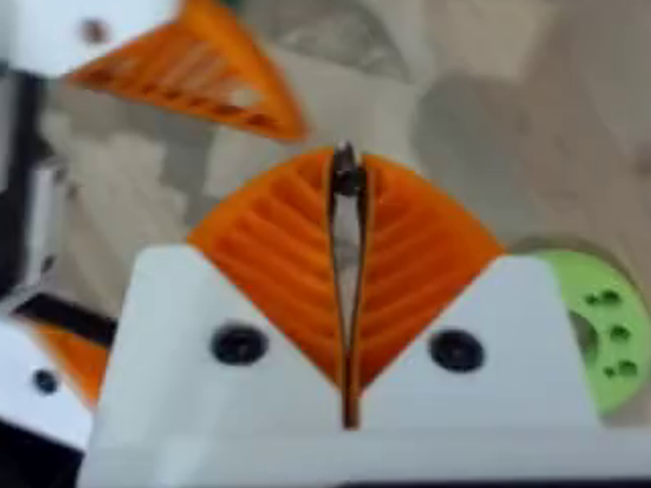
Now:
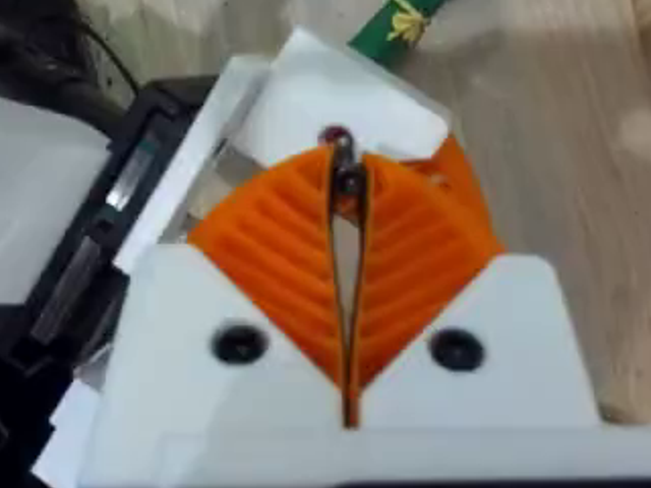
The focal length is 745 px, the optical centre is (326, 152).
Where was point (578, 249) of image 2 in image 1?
[468, 96]
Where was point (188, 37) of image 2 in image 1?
hidden
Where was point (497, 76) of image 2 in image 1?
out of view
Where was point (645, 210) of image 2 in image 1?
[516, 37]
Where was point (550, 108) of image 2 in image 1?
out of view
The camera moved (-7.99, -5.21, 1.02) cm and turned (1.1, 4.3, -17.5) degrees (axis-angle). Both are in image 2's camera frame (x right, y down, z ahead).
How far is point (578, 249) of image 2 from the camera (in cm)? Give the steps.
Match in image 1: (468, 96)
Lens distortion: small
Without the rotation = (468, 96) rotated by (-1.1, -4.3, 17.5) degrees = (419, 147)
Shift in x = 419 − 578 = -159 px
Pixels from centre = 419 − 326 = 93 px
Depth = (focal length × move right − pixels from centre × move ahead) ÷ shift = (745 × (-7.99) − 93 × 1.02) ÷ (-159) = (-5952.55 − 94.86) ÷ (-159) = -6047.41 ÷ (-159) = 38.0 cm
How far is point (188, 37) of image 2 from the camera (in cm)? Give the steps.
Match in image 1: hidden, so can't triangulate
Depth ≈ 41.9 cm
